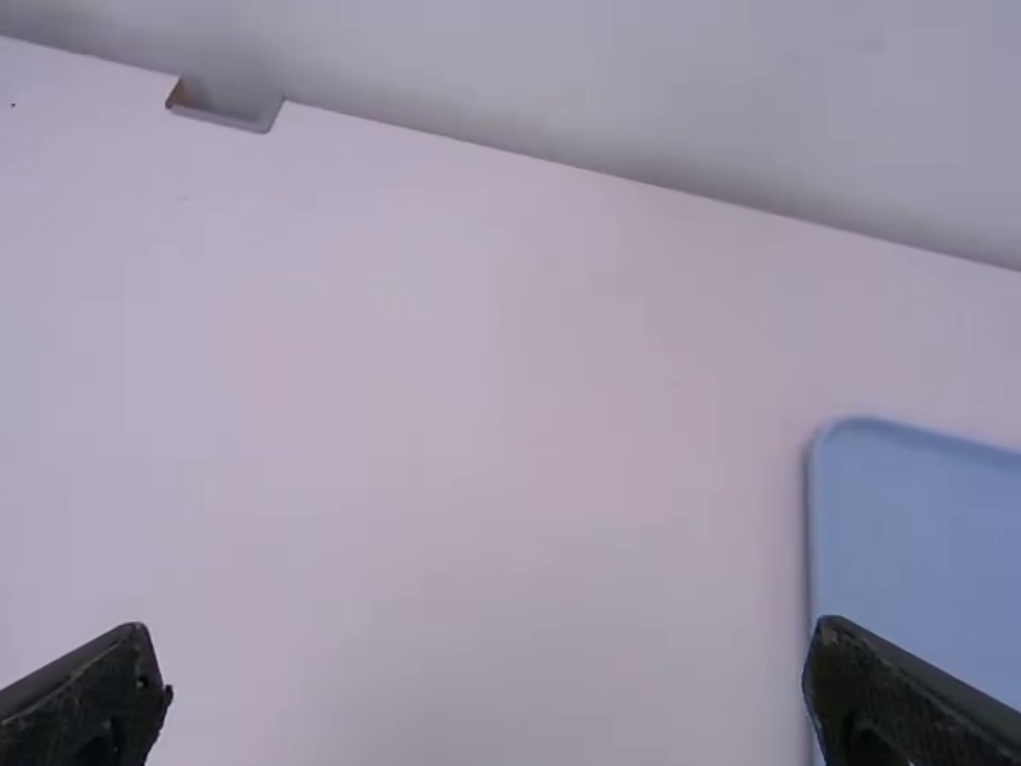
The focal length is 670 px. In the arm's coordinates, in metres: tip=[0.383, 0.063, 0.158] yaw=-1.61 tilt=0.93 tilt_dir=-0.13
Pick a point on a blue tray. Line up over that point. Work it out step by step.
Blue tray: at (913, 508)
Spot straight below the gripper: (428, 721)
Gap right in the image ≈ 0.239 m
Gap up in the image ≈ 0.097 m
Image right, in the arm's axes = (cos(yaw), sin(yaw)) = (cos(-1.61), sin(-1.61)) = (-0.039, -0.999)
Image up, in the arm's axes = (-sin(yaw), cos(yaw)) = (0.999, -0.039)
Move = gap right × image right + gap up × image up = 0.239 × (-0.039, -0.999) + 0.097 × (0.999, -0.039) = (0.088, -0.243) m
New position = tip + move = (0.383, 0.063) + (0.088, -0.243) = (0.471, -0.180) m
Length of the move = √(0.088² + (-0.243)²) = 0.258 m
Lined up before the move (within 0.02 m)? 0.258 ≥ 0.02, so no
